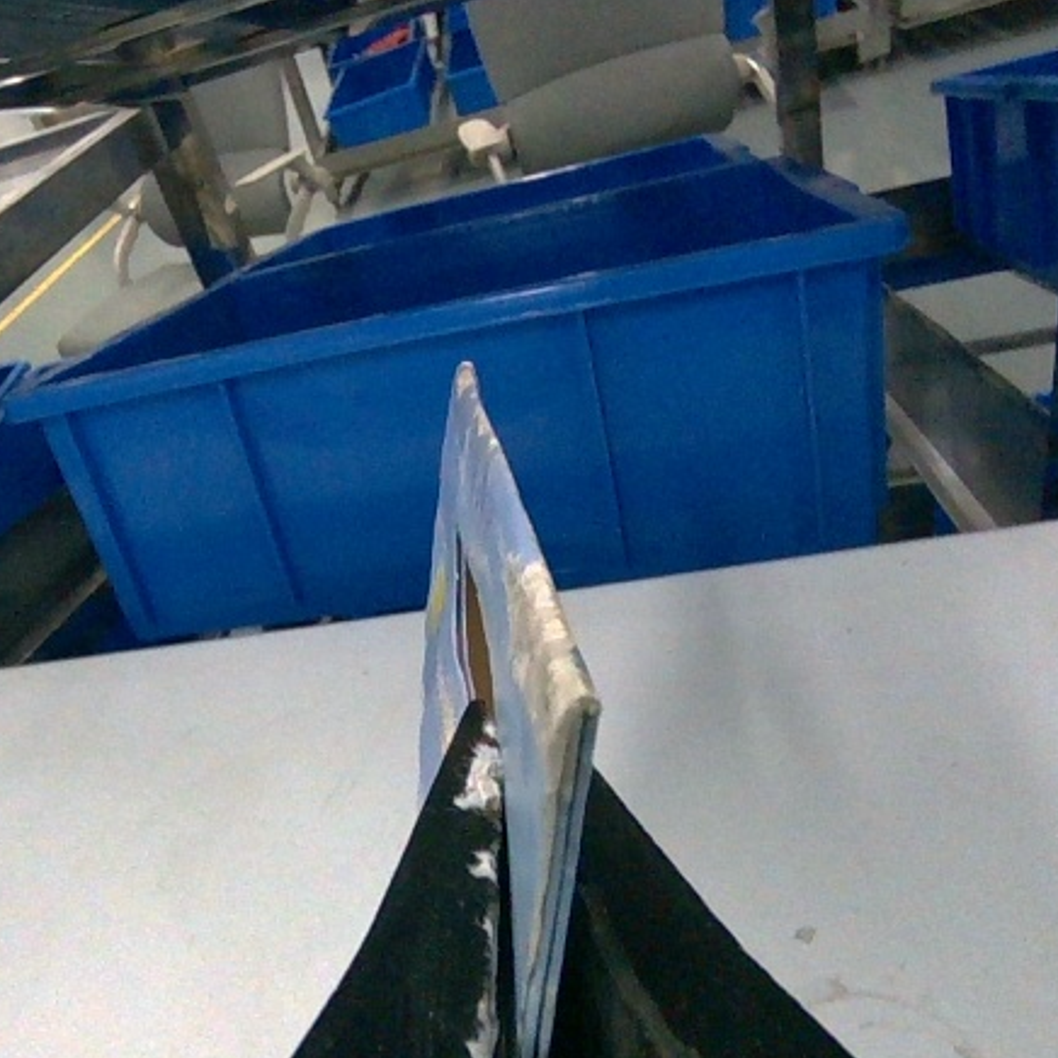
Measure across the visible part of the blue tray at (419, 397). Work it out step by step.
Real size ≈ 43.4 cm
Edge pixels: (57, 448), (879, 334)
Size in pixels = sqrt((879 - 57)^2 + (448 - 334)^2) = 830 px
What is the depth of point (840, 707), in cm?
36.3
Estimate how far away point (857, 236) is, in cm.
42.0
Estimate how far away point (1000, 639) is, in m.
0.366
